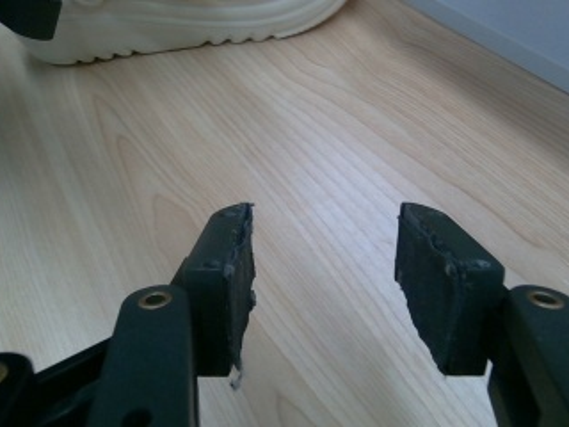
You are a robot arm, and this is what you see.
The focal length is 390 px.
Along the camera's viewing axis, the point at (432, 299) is 3 inches out.
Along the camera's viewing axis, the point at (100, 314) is 8 inches out.
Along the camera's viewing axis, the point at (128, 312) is 3 inches out.
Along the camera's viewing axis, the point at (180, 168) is 9 inches out.
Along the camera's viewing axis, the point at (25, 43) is 11 inches out.
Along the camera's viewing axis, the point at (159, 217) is 8 inches out.
